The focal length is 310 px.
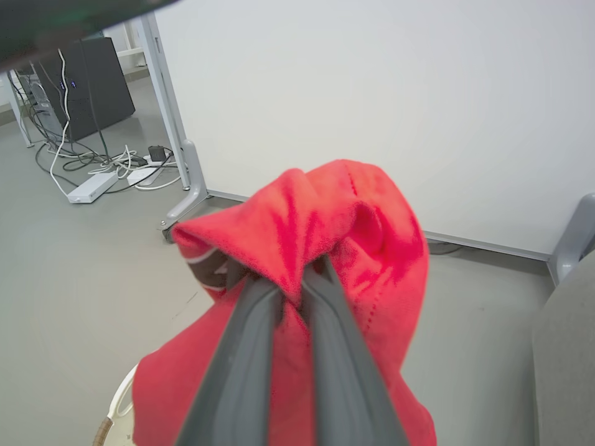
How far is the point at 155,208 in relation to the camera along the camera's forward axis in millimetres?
1041

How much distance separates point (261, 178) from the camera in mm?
848

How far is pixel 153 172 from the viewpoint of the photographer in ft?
4.029

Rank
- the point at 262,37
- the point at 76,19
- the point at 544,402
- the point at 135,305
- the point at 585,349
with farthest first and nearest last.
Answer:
1. the point at 135,305
2. the point at 262,37
3. the point at 544,402
4. the point at 585,349
5. the point at 76,19

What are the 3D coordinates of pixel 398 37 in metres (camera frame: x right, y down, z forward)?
(0.179, -0.331, 0.530)

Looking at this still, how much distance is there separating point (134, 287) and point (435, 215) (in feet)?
2.465

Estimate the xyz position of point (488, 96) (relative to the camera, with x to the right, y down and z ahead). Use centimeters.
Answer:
(33.6, -22.4, 52.7)

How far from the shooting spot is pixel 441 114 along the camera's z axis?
1.890 ft

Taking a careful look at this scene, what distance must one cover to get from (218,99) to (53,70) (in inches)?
52.50

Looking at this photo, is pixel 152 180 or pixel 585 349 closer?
pixel 585 349

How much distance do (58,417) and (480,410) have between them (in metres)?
0.723

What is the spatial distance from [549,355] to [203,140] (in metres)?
0.859

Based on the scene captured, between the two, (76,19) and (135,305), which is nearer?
(76,19)

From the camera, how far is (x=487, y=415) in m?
0.482

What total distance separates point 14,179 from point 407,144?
1.649m

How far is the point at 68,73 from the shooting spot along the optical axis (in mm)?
1569

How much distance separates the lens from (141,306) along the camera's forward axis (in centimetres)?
70.0

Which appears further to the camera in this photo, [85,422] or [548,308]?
[85,422]

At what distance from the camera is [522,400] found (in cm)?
49.6

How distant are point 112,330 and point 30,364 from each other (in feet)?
0.543

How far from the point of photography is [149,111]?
201.4cm

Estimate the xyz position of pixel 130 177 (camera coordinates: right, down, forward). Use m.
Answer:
(-0.677, -0.184, 1.216)

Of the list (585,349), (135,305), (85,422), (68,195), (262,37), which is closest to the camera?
(585,349)
